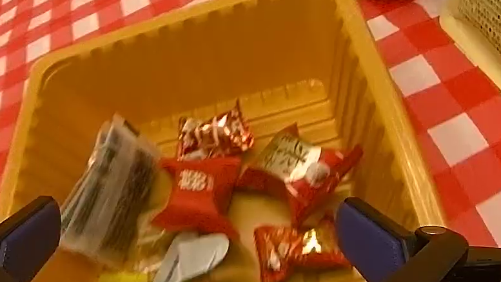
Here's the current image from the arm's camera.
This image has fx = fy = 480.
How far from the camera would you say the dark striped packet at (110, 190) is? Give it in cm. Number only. 27.0
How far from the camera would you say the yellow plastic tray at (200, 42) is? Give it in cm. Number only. 30.7
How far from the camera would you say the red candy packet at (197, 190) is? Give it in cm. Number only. 25.3
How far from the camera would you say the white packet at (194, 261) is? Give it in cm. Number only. 22.4
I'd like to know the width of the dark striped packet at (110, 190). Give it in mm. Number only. 43
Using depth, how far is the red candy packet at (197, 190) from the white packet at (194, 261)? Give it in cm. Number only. 4.2
